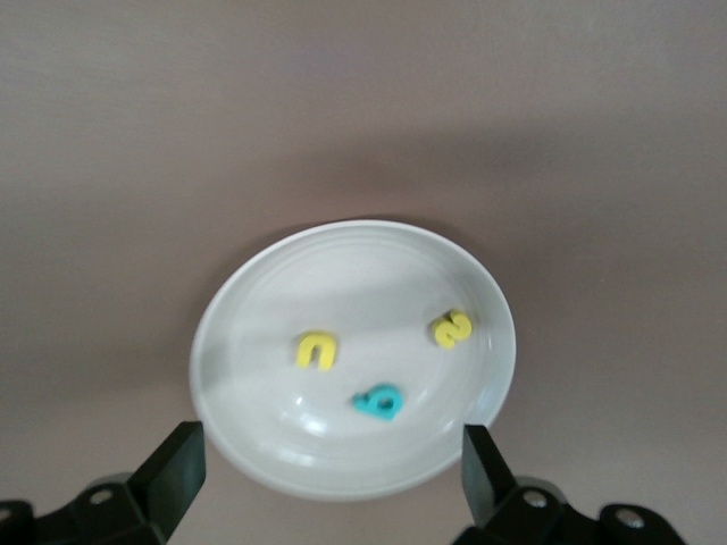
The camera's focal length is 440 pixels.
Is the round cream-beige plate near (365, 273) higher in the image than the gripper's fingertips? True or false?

true

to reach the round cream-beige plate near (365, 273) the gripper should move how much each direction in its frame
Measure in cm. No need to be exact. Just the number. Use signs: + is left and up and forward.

(-1, 5, 11)

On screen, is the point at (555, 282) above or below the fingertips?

above

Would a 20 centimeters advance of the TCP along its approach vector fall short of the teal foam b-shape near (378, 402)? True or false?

false

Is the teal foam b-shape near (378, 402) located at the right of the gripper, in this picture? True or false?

true

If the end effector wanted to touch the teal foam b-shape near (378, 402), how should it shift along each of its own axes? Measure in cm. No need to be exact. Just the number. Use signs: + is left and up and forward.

(-2, -5, 14)

